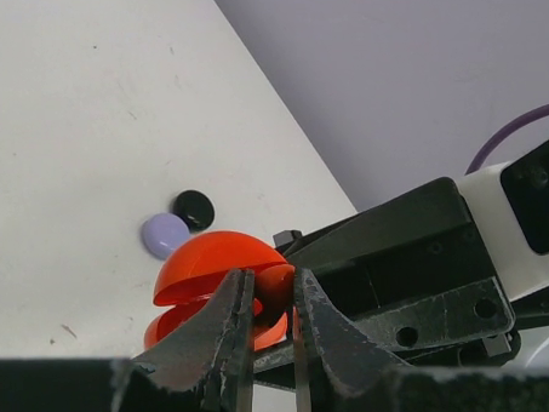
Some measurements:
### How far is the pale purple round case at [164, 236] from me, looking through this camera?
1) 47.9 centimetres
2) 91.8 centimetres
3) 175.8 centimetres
1) 47.9 centimetres

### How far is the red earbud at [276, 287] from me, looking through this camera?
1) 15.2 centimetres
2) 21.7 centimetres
1) 15.2 centimetres

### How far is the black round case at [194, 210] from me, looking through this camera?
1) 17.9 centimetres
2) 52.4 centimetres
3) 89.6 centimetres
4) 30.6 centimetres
2) 52.4 centimetres

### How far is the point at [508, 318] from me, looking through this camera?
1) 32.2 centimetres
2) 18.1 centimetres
2) 18.1 centimetres

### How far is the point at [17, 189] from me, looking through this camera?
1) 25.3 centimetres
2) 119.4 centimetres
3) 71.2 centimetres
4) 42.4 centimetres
4) 42.4 centimetres

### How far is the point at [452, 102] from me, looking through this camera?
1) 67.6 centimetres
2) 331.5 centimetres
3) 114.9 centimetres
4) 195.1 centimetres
1) 67.6 centimetres

